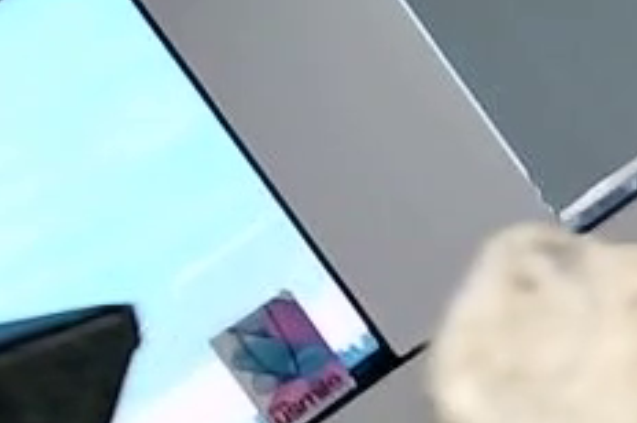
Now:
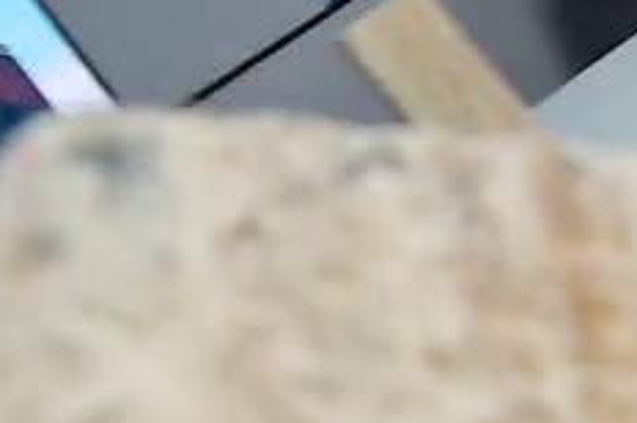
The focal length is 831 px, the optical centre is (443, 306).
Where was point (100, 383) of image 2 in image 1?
moved
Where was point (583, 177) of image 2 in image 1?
moved
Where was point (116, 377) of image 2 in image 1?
moved
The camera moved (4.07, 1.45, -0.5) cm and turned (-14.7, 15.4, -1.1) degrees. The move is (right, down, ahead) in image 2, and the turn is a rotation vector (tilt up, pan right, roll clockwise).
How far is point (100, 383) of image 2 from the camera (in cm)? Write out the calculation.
Same point in image 1: it moved, so can't triangulate
Depth by eye ~ 5.1 cm
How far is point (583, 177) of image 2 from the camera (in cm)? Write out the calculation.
Same point in image 1: it moved, so can't triangulate
Depth by eye ~ 5.8 cm
